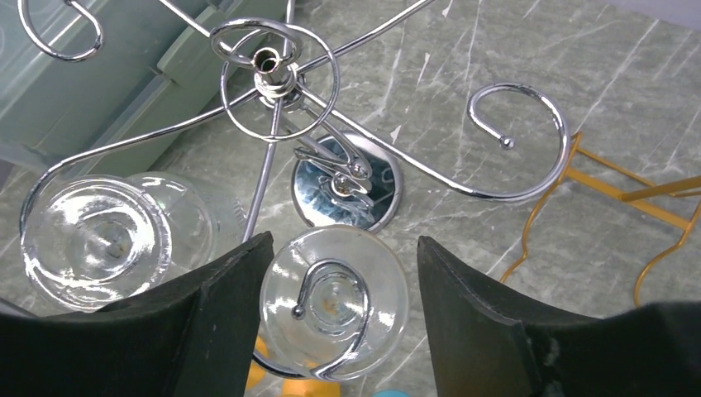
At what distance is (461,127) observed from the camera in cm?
48.7

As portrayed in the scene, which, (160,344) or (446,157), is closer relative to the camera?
(160,344)

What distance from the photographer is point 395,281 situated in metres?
0.148

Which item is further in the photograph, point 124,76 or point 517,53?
point 517,53

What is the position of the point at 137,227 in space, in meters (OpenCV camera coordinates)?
(-0.090, 0.013, 0.146)

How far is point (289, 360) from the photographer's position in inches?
5.36

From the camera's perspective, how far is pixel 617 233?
0.455 meters

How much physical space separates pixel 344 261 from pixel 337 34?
452 millimetres

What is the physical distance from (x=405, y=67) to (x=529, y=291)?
0.341 meters

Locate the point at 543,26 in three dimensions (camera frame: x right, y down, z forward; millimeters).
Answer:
(262, -239, 499)

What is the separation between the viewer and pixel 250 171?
497 millimetres

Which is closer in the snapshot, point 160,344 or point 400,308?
point 160,344

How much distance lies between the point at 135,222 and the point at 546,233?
46.2cm

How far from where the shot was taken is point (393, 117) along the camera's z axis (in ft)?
1.624

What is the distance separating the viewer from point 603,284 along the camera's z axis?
448 millimetres

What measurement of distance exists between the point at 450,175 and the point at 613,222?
0.706ft

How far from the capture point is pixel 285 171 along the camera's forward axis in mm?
495

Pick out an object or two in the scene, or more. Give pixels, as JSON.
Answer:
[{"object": "wine glass", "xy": [371, 289]}]
